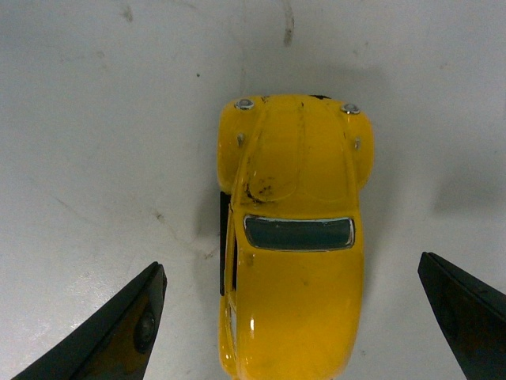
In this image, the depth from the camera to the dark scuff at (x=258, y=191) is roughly 8 centimetres.
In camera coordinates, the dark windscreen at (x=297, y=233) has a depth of 8 centimetres.
